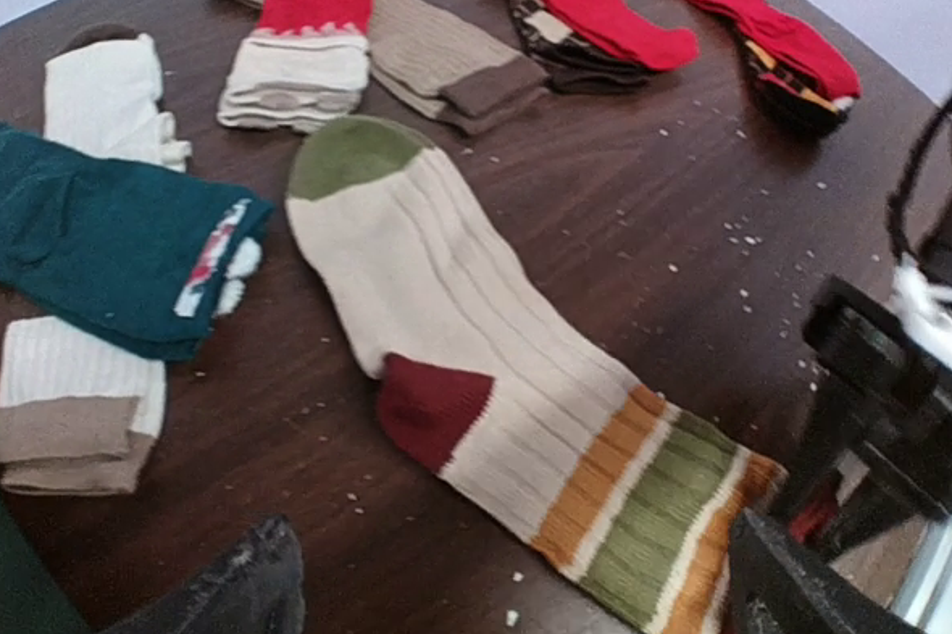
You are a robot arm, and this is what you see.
Question: If the brown sock seen at 425,55 stays put, which way does the cream sock seen at 66,408 go to reach it, right or left? Format: JSON
Answer: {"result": "right"}

Question: Is the gripper's aim off from the argyle sock seen at 536,25 by more than 1.7 inches? Format: JSON
Answer: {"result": true}

Question: To get the teal sock seen at 91,233 over to the brown sock seen at 425,55, would it have to move closer to the camera or farther from the camera? Format: JSON
Answer: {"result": "farther"}

Question: From the viewpoint of the camera, is the brown sock seen at 425,55 to the right or left of the teal sock seen at 91,233? Format: JSON
Answer: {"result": "right"}

Question: which way must the red sock seen at 310,21 travel sideways to end up centred in the photo? Format: JSON
Answer: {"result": "right"}

Question: would the gripper's fingertips end up short of the red sock seen at 310,21 after going 20 inches forward? Format: JSON
Answer: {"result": false}

Question: Should the gripper move down or up in the image if it needs to close in on the brown sock seen at 425,55? Format: JSON
Answer: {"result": "up"}

Question: Would getting the brown sock seen at 425,55 to the cream sock seen at 66,408 involve moving it closer to the camera or farther from the camera? Format: JSON
Answer: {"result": "closer"}

